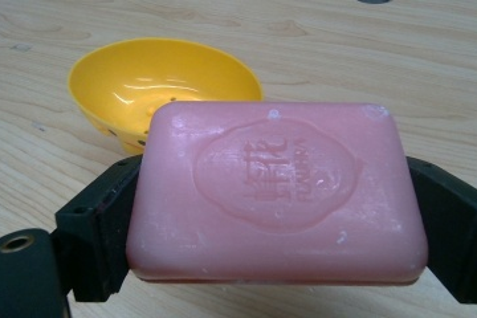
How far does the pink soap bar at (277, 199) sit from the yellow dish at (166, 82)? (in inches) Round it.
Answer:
I get 6 inches.
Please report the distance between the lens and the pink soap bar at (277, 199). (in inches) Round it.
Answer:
Maybe 3 inches.
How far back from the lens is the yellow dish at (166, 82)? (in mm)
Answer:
I'd estimate 203 millimeters.
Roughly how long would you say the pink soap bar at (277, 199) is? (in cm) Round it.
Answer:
7 centimeters, roughly.
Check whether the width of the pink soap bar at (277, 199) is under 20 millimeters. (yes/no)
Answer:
no
